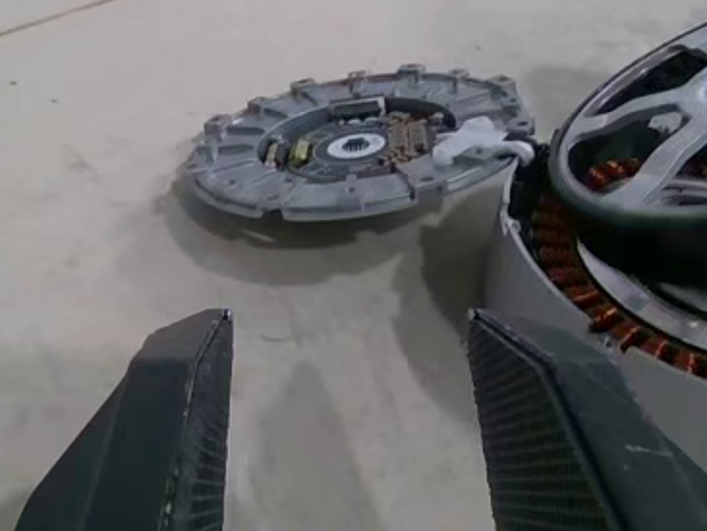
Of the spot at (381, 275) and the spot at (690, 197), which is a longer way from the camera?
The spot at (381, 275)
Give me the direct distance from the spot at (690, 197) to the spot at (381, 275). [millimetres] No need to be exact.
Roughly 66 mm
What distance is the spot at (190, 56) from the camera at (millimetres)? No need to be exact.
Roughly 239 mm
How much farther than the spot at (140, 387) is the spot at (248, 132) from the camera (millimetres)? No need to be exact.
Roughly 111 mm
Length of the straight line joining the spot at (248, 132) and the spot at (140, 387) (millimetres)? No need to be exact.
Roughly 121 mm
